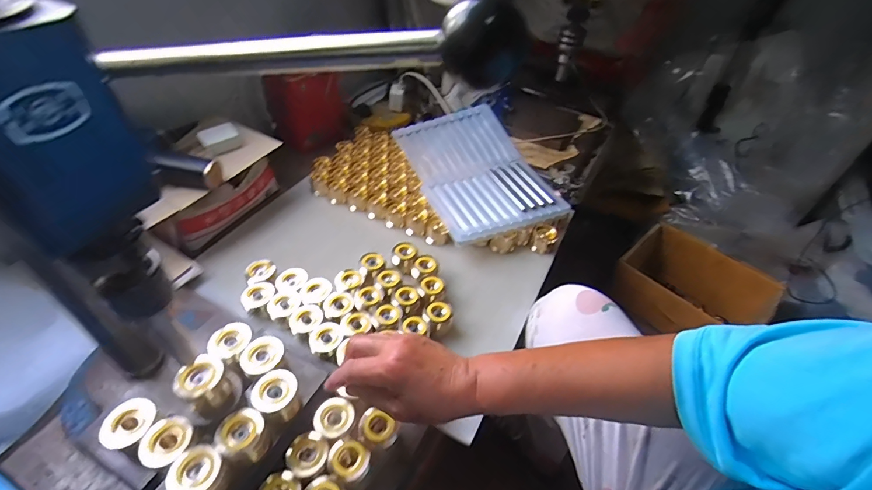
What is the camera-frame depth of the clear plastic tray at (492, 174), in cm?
78.1
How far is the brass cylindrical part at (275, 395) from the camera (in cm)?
41.5
